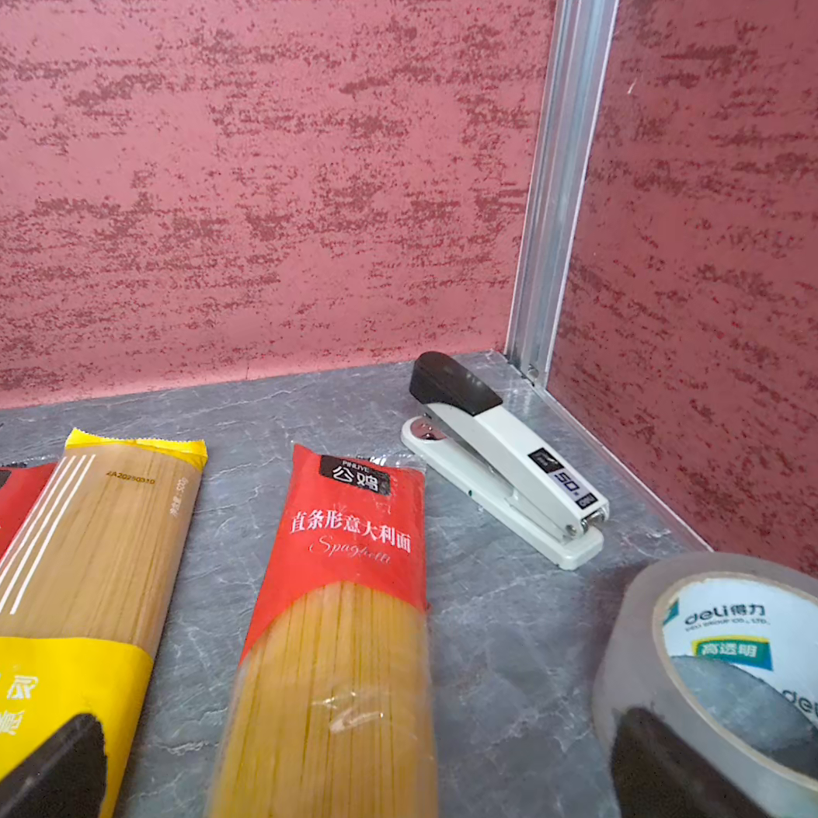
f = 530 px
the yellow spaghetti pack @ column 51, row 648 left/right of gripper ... left
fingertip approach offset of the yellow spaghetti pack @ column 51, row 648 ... 9.7 centimetres
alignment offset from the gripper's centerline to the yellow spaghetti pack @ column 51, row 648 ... left: 12.1 centimetres, down: 7.9 centimetres
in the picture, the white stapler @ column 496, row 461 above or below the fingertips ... above
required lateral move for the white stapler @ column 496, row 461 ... right
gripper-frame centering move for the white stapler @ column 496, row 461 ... right: 8.7 centimetres, down: 5.5 centimetres
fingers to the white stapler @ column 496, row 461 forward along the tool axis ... 20.3 centimetres
